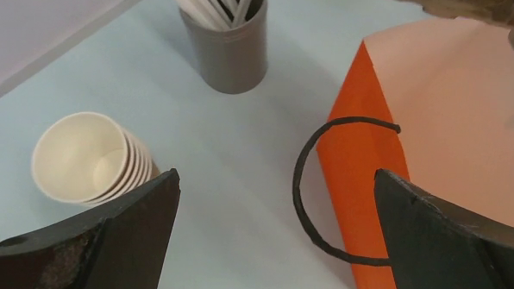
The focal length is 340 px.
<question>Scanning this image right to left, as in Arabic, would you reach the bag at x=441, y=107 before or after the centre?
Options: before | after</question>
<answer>before</answer>
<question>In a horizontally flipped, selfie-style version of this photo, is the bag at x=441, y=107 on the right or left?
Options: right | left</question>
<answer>left</answer>
